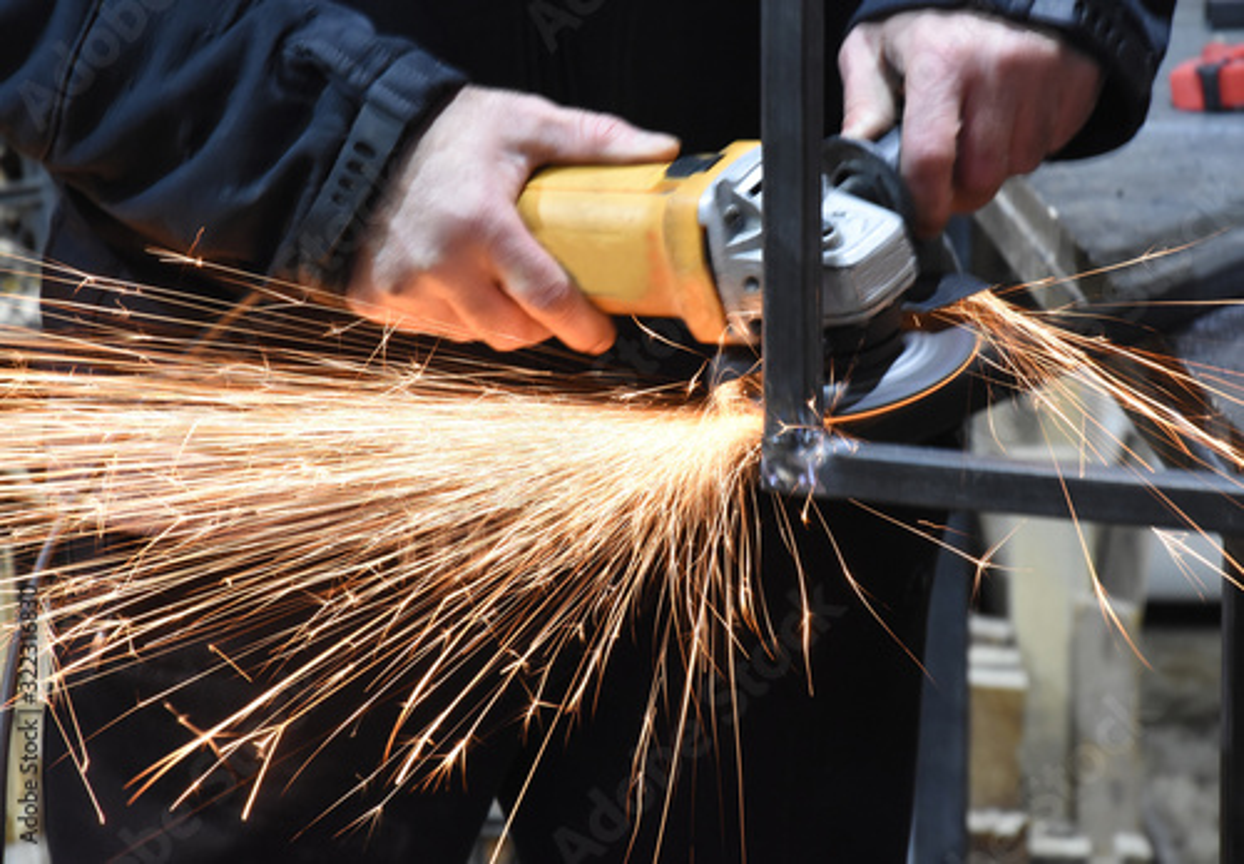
How far from the camera would you say the angle grinder located at column 722, row 265 is? Tell me briefly.
Answer: About 0.799 metres from the camera.
Can I get the width of the angle grinder located at column 722, row 265? Tell me briefly.
Answer: roughly 0.104 metres
Find the distance between the jacket cuff located at column 364, row 168 and the camera. Answer in a sentence.
Answer: I'd estimate 0.847 metres.
